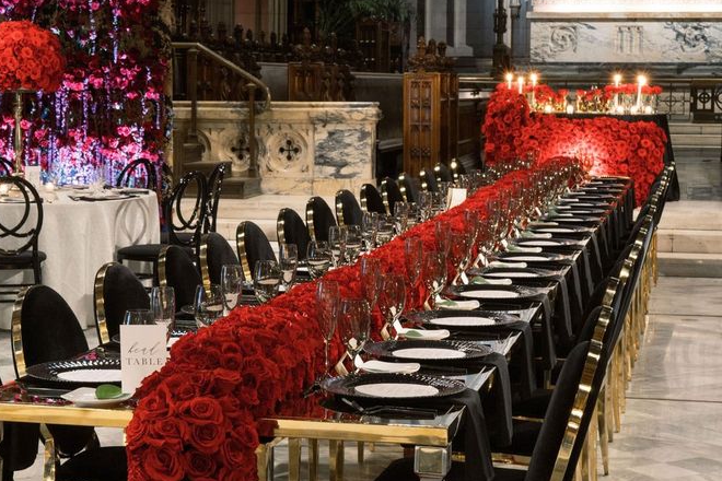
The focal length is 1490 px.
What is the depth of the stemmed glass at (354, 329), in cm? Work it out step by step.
Endpoints: (358, 299), (355, 360)
Actual span ~ 15.3 cm
Span in the image = sqrt((358 - 355)**2 + (360 - 299)**2) = 61 px
Distance from the camera = focal length * actual span / span in the image = 1490 * 15.3 / 61 = 373.7 cm
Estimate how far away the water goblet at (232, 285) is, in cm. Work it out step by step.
Endpoints: (231, 264), (231, 311)
Actual span ~ 11.9 cm
Span in the image = 311 - 264 = 47 px
Distance from the camera = focal length * actual span / span in the image = 1490 * 11.9 / 47 = 377.3 cm
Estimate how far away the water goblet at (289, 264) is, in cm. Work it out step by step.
Endpoints: (286, 243), (286, 290)
Actual span ~ 14.6 cm
Span in the image = 290 - 243 = 47 px
Distance from the camera = focal length * actual span / span in the image = 1490 * 14.6 / 47 = 462.9 cm
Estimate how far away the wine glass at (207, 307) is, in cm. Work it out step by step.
Endpoints: (201, 285), (201, 328)
Actual span ~ 11.0 cm
Span in the image = 328 - 285 = 43 px
Distance from the camera = focal length * actual span / span in the image = 1490 * 11.0 / 43 = 381.2 cm
